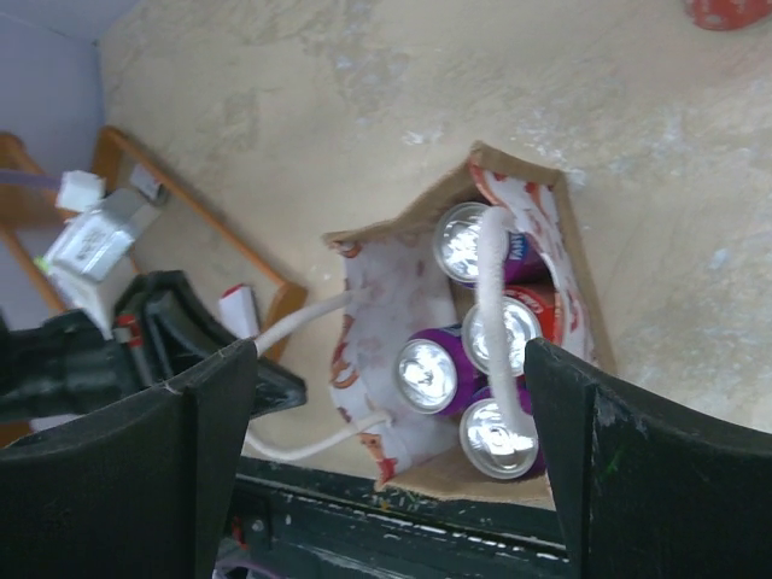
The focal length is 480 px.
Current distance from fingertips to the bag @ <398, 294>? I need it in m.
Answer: Approximately 0.266 metres
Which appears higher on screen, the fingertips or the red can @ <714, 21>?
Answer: The red can @ <714, 21>
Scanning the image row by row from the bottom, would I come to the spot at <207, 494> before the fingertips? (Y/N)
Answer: Y
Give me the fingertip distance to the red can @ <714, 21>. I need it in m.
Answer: Approximately 0.334 metres
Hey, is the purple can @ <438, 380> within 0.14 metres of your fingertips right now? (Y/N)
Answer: N
